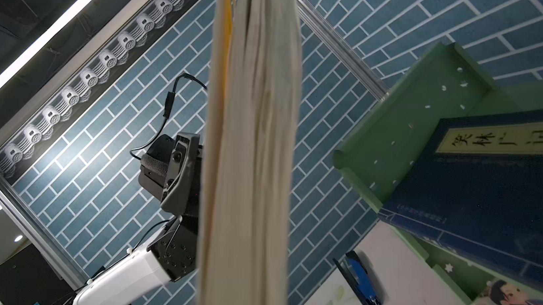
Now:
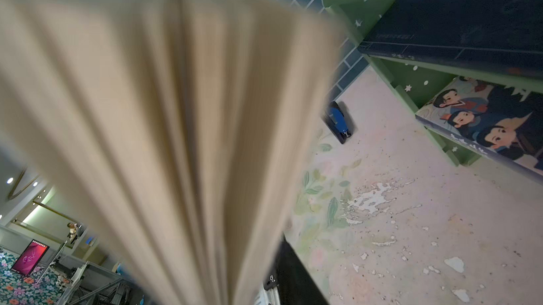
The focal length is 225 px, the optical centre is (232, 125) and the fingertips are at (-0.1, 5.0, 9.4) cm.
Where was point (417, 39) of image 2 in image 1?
[452, 226]
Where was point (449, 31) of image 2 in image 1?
[492, 227]
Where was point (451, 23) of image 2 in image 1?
[492, 217]
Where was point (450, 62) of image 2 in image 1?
[514, 275]
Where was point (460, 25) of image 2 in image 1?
[504, 223]
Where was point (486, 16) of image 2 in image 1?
[538, 221]
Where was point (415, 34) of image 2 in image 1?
[447, 218]
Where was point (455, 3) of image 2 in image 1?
[487, 193]
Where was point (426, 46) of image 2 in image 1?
[469, 241]
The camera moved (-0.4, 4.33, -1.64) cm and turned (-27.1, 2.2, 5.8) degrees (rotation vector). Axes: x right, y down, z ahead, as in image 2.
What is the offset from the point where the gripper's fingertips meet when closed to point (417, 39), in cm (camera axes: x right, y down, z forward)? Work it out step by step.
In image 1: (452, 226)
Lens distortion: small, but non-square pixels can throw off triangulation
Depth: about 20.9 cm
Right of the camera: about 17.2 cm
Down from the camera: about -7.6 cm
From the fingertips = (right, down, depth) - fingertips = (17.2, -7.6, 20.9) - (-0.1, 5.0, 9.4) = (17.3, -12.6, 11.5) cm
Between the fingers? no
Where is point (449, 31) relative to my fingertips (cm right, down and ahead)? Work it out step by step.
In image 1: (492, 227)
Lens distortion: small, but non-square pixels can throw off triangulation
Depth: about 18.6 cm
Right of the camera: about 17.9 cm
Down from the camera: about -7.4 cm
From the fingertips = (right, down, depth) - fingertips = (17.9, -7.4, 18.6) - (-0.1, 5.0, 9.4) = (18.0, -12.4, 9.2) cm
Between the fingers? no
